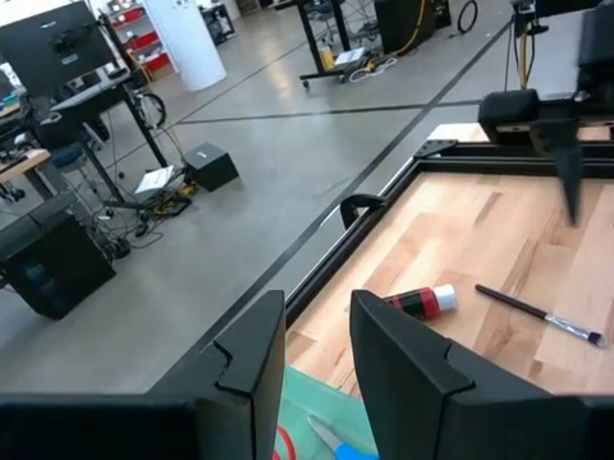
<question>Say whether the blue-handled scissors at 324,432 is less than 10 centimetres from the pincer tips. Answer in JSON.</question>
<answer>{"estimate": false}</answer>
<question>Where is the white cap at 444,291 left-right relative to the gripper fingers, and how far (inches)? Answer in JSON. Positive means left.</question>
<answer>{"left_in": -7}</answer>
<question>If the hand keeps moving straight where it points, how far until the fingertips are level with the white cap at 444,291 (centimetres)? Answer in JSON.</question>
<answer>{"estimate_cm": 32}</answer>
